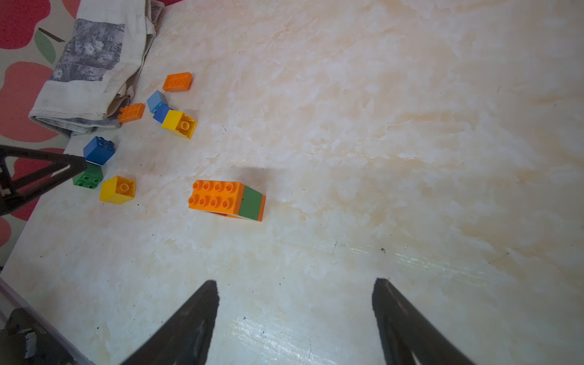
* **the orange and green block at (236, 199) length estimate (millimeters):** 84
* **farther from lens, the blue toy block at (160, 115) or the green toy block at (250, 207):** blue toy block
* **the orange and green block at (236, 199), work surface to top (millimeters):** 62
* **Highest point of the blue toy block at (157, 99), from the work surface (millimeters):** 16
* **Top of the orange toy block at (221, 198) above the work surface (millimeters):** 62
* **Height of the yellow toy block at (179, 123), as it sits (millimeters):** 31
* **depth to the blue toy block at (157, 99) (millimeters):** 408
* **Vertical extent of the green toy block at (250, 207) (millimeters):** 43
